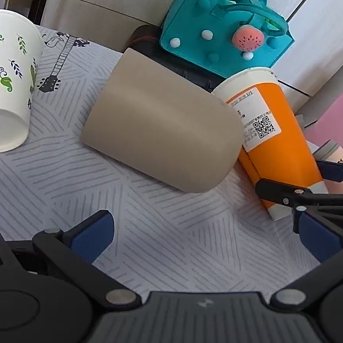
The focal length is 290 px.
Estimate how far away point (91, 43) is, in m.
0.278
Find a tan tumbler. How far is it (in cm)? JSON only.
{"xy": [161, 130], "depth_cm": 17.9}
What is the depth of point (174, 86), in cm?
18.6
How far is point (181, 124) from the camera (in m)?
0.183
